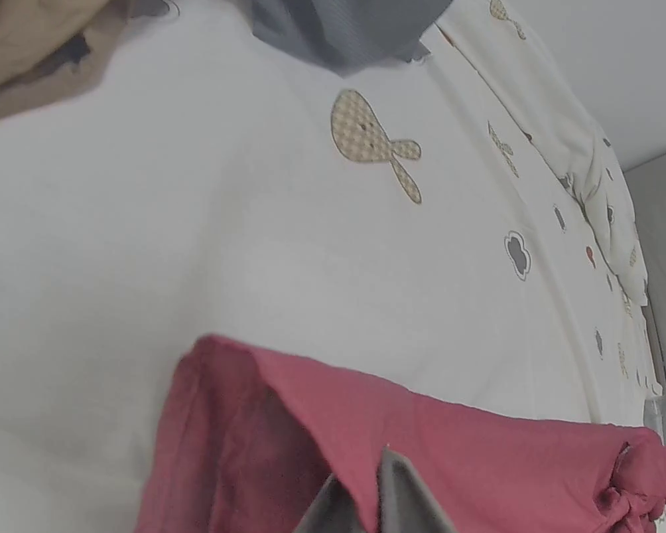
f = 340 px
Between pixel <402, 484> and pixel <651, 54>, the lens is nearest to pixel <402, 484>.
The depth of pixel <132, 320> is 3.9in.
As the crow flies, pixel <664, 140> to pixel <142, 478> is 67.4in.
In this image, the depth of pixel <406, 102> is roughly 10.3in.
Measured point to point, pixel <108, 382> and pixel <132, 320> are 0.8in apart.
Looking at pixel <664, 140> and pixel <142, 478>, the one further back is pixel <664, 140>.
